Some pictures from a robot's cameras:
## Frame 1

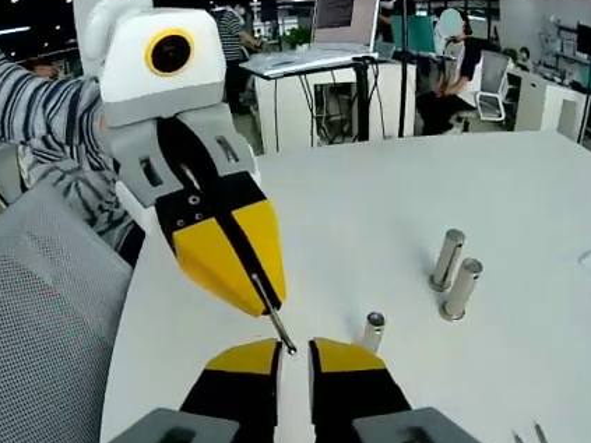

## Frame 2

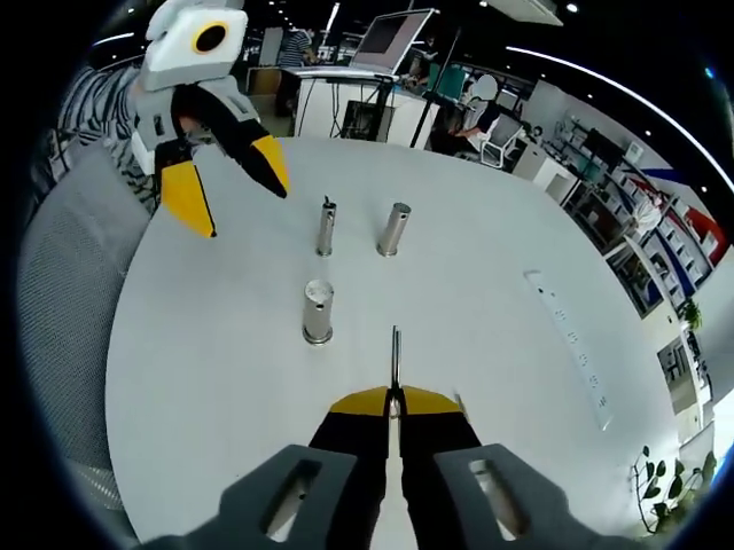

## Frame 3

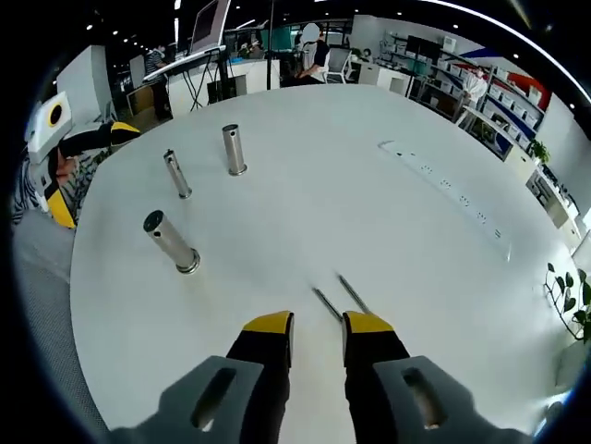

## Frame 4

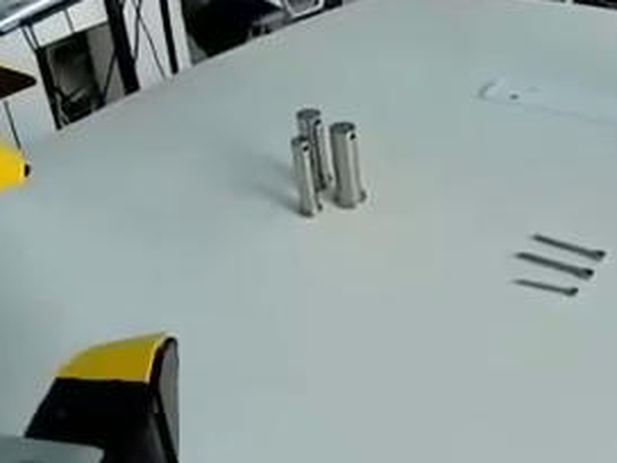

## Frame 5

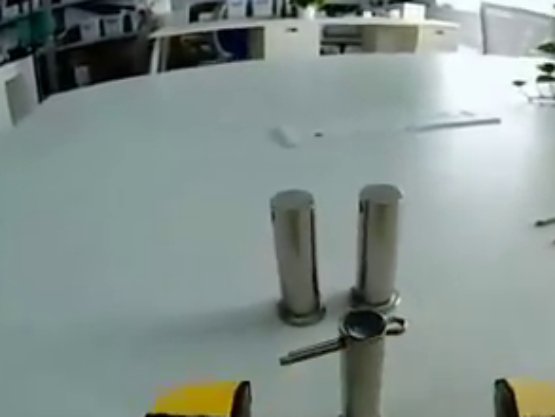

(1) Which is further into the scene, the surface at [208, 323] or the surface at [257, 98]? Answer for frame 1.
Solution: The surface at [257, 98]
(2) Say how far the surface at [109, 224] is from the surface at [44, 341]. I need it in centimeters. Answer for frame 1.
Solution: Roughly 69.6 centimetres
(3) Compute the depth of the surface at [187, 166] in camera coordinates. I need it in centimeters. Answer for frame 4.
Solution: Roughly 45.1 centimetres
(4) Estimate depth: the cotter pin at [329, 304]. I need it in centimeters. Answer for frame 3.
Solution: Roughly 14.4 centimetres
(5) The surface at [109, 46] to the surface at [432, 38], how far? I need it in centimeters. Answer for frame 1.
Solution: Roughly 186.7 centimetres
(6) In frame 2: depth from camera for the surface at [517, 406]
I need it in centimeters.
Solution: Roughly 20.1 centimetres
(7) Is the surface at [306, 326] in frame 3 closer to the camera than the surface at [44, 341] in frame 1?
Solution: Yes
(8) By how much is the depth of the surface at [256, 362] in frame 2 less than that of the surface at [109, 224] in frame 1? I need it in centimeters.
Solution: 60.8 centimetres
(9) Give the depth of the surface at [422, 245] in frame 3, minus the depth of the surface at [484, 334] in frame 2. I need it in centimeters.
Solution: -6.6 centimetres
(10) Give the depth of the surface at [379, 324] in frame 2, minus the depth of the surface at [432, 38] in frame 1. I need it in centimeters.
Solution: -116.2 centimetres
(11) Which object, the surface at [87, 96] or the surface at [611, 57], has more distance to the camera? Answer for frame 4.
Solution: The surface at [87, 96]
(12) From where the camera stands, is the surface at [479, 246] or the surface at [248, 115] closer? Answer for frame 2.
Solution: The surface at [248, 115]
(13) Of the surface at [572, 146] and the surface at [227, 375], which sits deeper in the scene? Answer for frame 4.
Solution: The surface at [572, 146]
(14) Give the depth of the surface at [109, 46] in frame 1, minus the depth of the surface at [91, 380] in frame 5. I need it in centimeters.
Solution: -5.8 centimetres
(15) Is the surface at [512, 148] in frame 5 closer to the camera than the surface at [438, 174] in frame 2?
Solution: Yes
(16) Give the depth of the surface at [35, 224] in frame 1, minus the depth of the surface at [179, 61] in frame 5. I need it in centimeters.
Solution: -394.5 centimetres
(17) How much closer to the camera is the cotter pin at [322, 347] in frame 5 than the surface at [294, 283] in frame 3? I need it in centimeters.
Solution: 4.6 centimetres
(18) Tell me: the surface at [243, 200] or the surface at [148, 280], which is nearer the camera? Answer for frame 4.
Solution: The surface at [148, 280]
